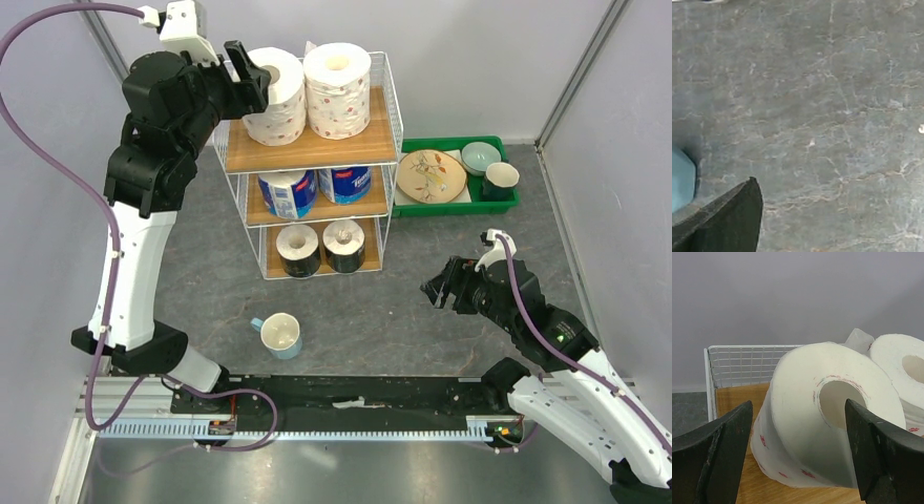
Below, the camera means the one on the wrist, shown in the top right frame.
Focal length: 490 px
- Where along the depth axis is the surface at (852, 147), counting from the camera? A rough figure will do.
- It's 38 cm away.
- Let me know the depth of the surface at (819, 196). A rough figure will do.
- Depth: 40 cm.
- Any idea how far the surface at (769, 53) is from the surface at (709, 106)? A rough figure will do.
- Straight line: 8 cm.
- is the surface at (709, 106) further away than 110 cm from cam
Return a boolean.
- false
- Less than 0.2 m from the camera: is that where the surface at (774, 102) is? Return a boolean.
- false
